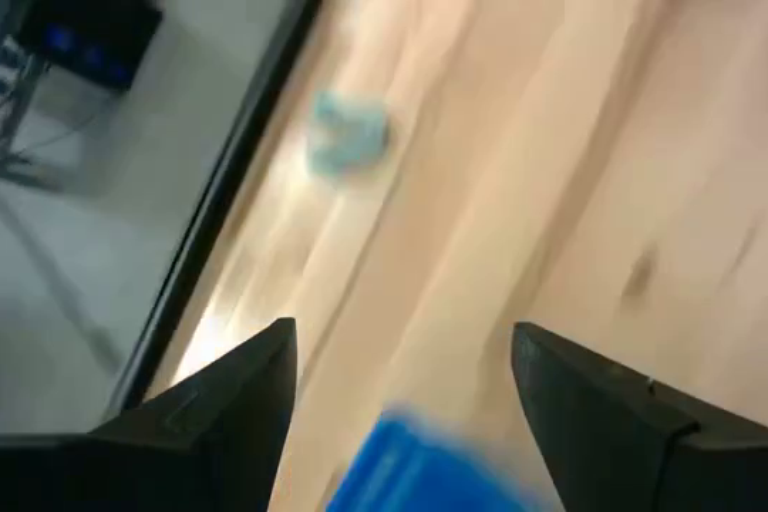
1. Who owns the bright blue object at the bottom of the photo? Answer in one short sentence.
I can't tell from the photo who owns it.
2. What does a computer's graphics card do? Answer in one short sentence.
It produces the images that are shown on the screen.
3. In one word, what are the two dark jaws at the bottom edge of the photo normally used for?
Gripping
4. how far to the spot seen at (438, 470) from gripper tips in each direction
Measure in cm.
3.1 right, 13.9 down, 10.2 forward
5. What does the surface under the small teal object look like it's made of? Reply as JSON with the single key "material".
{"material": "wood"}
